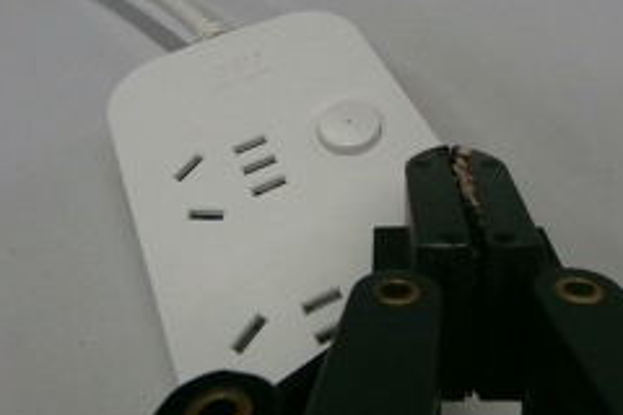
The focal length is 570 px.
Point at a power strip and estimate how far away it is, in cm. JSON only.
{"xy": [268, 123], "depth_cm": 13.3}
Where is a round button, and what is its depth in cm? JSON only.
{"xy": [351, 120], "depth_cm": 13.0}
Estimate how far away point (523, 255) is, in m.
0.075
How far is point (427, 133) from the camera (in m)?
0.131
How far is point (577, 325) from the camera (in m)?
0.062
